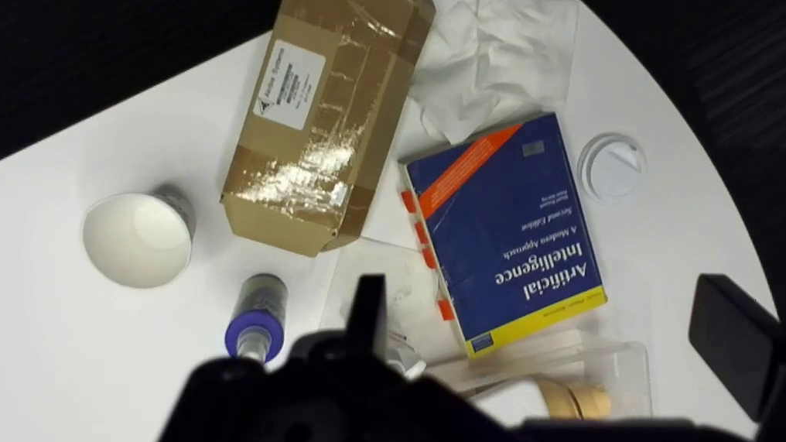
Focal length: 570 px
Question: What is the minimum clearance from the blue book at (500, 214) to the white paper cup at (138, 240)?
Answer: around 0.211 m

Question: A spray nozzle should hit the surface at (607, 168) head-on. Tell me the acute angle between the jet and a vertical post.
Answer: around 1 degree

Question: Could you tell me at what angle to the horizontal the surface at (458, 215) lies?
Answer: around 1 degree

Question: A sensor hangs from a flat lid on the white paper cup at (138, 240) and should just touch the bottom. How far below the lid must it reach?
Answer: around 0.105 m

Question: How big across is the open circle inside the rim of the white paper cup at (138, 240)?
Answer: around 0.077 m

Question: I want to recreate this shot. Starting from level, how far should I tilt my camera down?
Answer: around 77 degrees

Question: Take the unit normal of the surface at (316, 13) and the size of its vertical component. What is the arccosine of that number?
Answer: around 8 degrees

